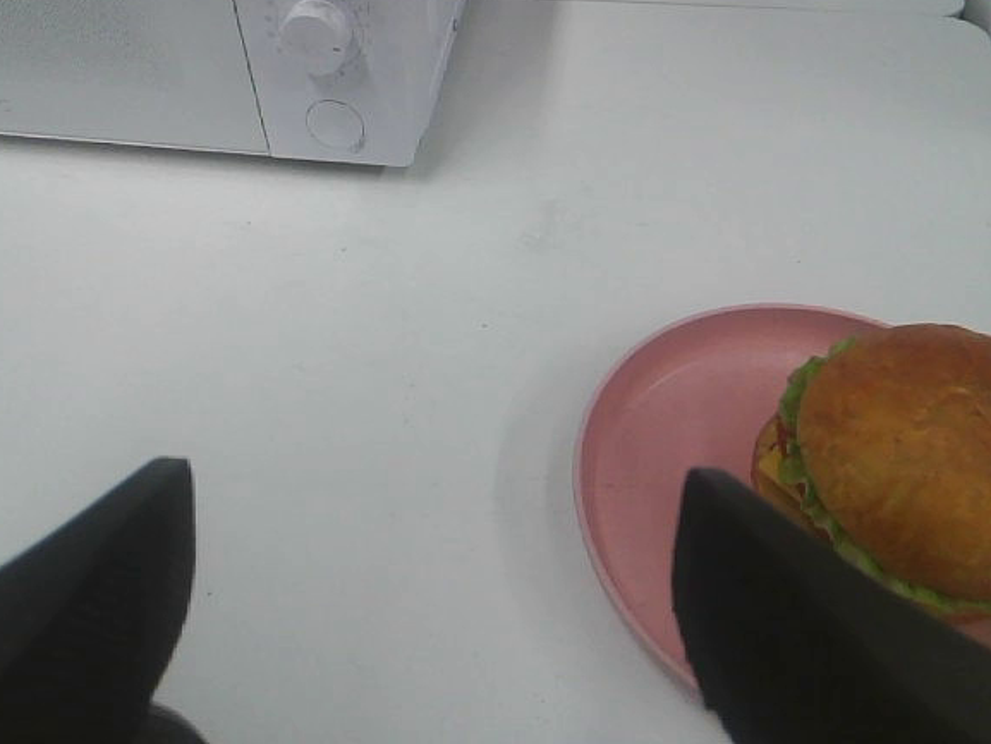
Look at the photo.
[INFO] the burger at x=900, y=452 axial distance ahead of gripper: 146 mm
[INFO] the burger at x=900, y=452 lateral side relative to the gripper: right
